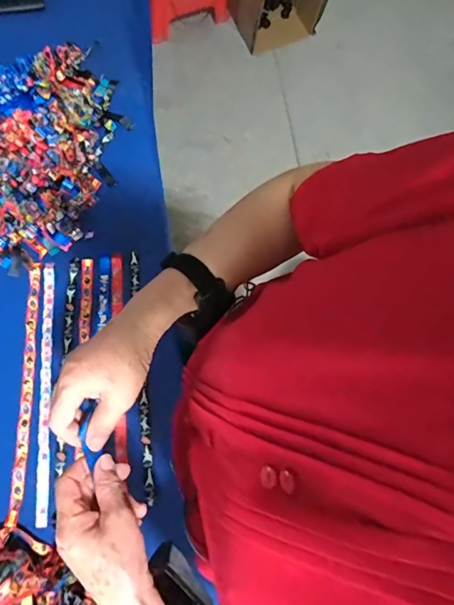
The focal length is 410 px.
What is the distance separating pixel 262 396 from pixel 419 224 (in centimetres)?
13.7

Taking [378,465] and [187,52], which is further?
[187,52]

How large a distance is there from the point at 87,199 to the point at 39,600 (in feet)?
2.247

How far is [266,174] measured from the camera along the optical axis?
1.689 metres

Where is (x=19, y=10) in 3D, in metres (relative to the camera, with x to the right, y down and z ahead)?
(-0.507, -0.714, 0.861)

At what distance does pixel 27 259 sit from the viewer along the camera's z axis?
774 mm

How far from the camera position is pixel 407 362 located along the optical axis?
220 mm

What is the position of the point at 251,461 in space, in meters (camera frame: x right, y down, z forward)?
(0.012, 0.098, 0.281)

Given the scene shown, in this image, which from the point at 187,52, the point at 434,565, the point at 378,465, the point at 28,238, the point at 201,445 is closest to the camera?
the point at 434,565

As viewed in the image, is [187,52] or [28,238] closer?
[28,238]

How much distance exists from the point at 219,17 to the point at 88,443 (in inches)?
77.78

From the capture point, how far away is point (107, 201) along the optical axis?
820mm

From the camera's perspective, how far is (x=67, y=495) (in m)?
0.390

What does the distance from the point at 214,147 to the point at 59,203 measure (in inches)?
39.78

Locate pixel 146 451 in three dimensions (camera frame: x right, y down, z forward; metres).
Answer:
(-0.150, 0.252, 0.740)

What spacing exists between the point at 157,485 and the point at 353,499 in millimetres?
577

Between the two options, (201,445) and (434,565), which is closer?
(434,565)

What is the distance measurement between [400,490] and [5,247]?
2.562 feet

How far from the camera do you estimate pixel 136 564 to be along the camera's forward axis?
37.3cm

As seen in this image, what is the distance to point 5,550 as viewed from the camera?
0.677m

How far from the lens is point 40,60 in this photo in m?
0.815

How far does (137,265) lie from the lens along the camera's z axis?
31.35 inches

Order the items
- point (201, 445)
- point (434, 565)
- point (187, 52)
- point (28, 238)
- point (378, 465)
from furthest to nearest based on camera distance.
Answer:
1. point (187, 52)
2. point (28, 238)
3. point (201, 445)
4. point (378, 465)
5. point (434, 565)
